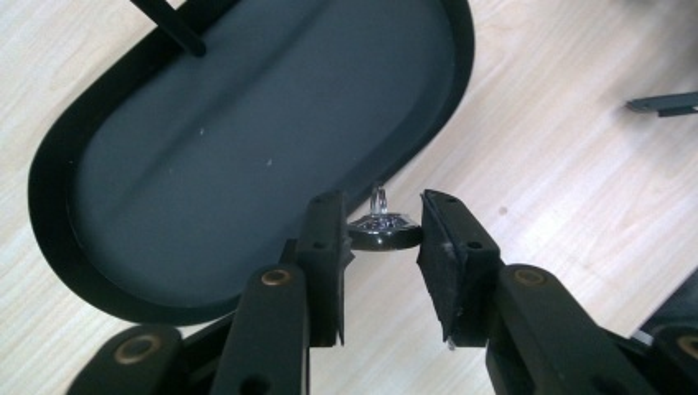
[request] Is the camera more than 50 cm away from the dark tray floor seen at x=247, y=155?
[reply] No
